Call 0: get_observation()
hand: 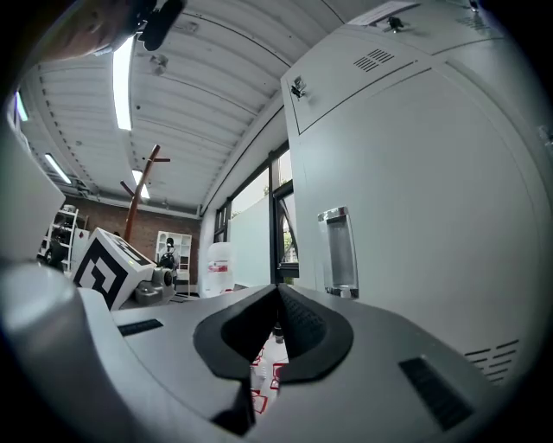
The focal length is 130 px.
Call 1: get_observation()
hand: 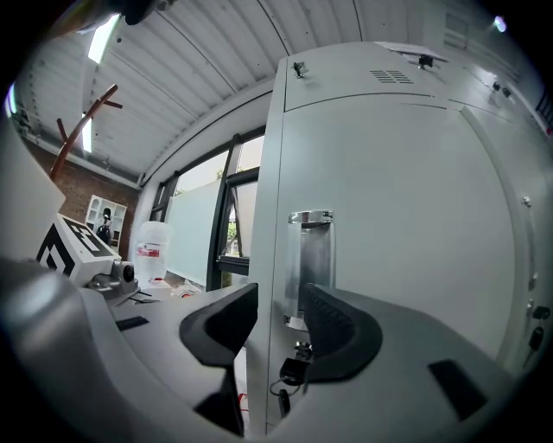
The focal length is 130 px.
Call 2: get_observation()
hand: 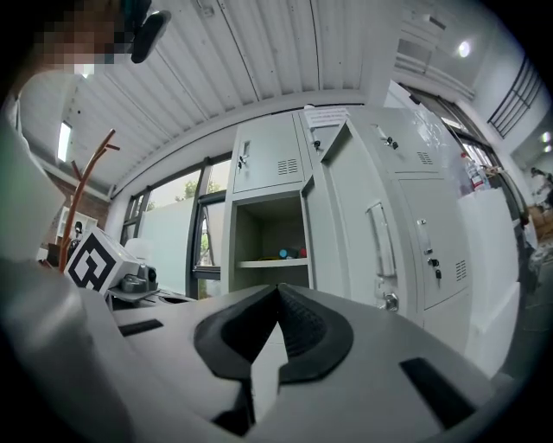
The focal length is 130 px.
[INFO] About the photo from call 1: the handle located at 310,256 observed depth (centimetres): 12
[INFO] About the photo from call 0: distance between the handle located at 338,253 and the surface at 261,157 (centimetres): 199
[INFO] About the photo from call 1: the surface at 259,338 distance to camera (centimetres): 11
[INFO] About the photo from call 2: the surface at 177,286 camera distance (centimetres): 122
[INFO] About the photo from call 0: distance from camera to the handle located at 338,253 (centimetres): 14
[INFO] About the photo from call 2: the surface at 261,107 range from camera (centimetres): 119
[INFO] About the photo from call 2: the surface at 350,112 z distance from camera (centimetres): 48
